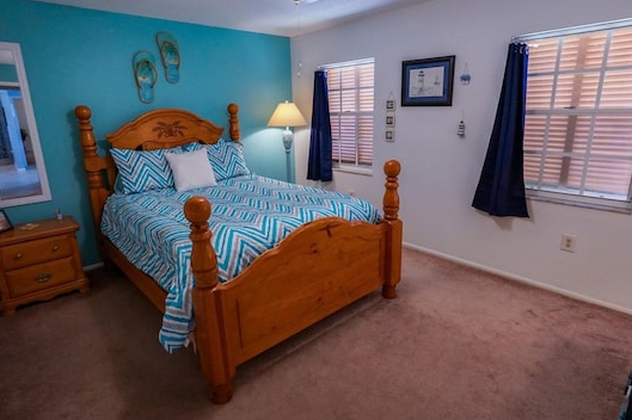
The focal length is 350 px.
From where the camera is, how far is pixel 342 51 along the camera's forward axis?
350cm

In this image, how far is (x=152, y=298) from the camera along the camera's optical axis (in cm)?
214

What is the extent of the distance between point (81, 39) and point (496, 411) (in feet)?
12.0

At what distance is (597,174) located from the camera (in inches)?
90.3

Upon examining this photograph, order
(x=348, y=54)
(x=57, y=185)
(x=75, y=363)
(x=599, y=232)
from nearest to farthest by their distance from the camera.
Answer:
(x=75, y=363) → (x=599, y=232) → (x=57, y=185) → (x=348, y=54)

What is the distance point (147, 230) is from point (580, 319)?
2750mm

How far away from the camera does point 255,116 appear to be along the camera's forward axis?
12.8 ft

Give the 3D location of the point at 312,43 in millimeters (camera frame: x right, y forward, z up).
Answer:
(-38, 3780, 1840)

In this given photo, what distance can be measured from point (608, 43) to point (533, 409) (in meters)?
2.13

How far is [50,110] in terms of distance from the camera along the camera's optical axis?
2675 mm

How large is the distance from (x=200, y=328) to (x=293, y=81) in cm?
327

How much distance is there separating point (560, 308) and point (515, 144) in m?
1.14

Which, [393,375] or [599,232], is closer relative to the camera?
[393,375]

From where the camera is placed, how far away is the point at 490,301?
97.2 inches

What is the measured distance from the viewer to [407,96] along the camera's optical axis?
10.1 feet

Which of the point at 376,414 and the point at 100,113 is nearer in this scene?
the point at 376,414

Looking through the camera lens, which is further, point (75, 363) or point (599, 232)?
point (599, 232)

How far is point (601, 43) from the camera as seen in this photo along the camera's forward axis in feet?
7.02

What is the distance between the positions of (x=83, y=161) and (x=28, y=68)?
760 mm

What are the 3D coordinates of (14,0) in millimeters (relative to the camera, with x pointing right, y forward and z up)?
(-2137, 2403, 1491)

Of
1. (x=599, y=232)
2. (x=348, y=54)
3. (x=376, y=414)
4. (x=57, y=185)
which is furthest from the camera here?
(x=348, y=54)

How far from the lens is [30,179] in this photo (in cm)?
269

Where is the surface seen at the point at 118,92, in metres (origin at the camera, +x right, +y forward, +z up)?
(-1.71, 2.97, 1.02)
